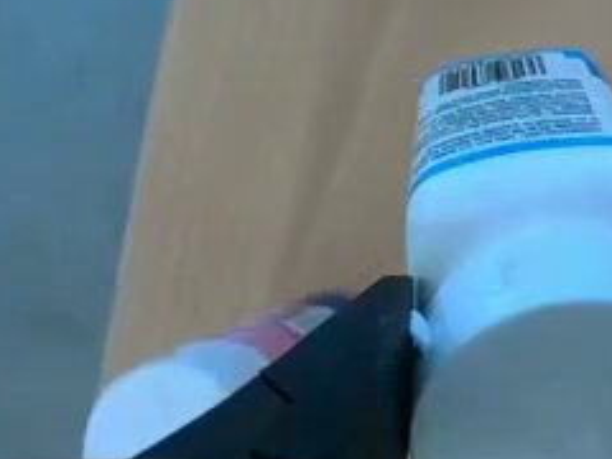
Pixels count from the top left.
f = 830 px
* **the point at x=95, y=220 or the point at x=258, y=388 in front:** the point at x=258, y=388
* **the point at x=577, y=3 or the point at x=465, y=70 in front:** the point at x=465, y=70
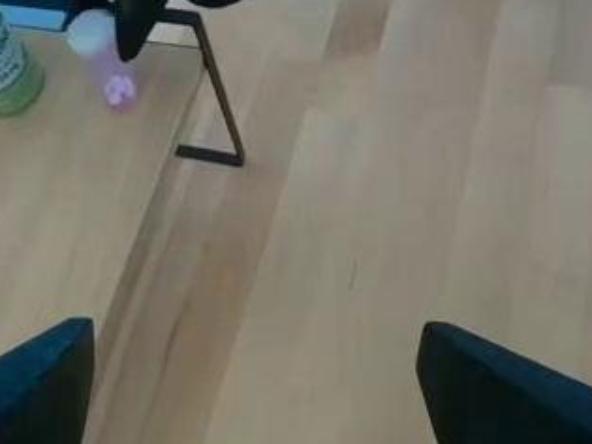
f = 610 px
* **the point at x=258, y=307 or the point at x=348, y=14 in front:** the point at x=258, y=307
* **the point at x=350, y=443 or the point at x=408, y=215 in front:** the point at x=350, y=443
